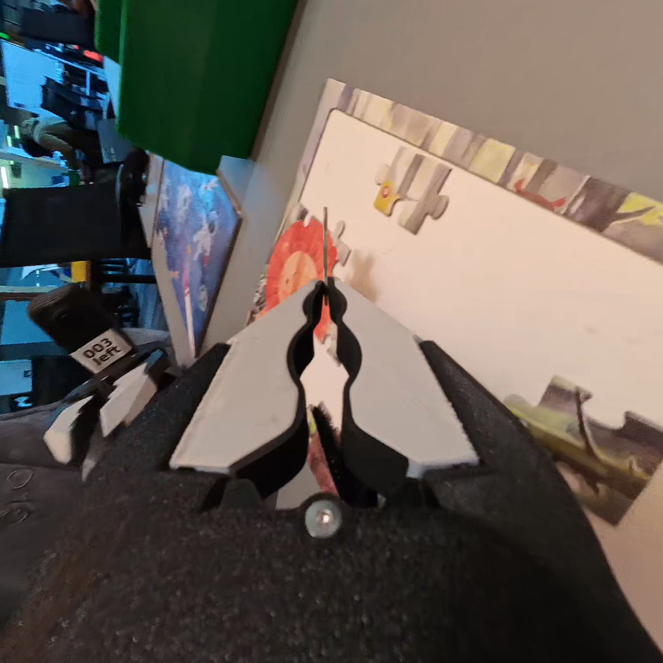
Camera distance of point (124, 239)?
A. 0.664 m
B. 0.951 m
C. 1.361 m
B. 0.951 m
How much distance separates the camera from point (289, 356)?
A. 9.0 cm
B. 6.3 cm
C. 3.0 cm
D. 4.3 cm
A. 9.0 cm
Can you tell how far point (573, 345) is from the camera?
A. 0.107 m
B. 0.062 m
A. 0.107 m
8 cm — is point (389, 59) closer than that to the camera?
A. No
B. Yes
A. No
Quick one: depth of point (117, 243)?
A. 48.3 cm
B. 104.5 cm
B. 104.5 cm
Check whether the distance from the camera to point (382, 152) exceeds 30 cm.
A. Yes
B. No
B. No
